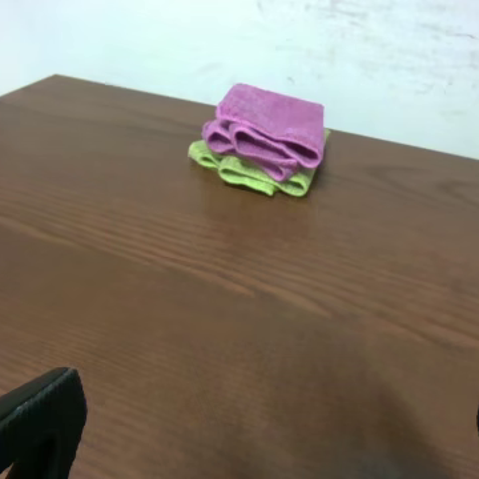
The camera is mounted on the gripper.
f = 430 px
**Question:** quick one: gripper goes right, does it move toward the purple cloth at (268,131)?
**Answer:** No.

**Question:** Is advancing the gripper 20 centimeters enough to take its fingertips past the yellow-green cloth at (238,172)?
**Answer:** No.

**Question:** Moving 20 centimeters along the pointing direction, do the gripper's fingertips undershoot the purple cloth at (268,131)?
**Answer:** Yes.

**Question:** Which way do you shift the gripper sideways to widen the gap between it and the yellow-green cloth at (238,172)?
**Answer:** Right.

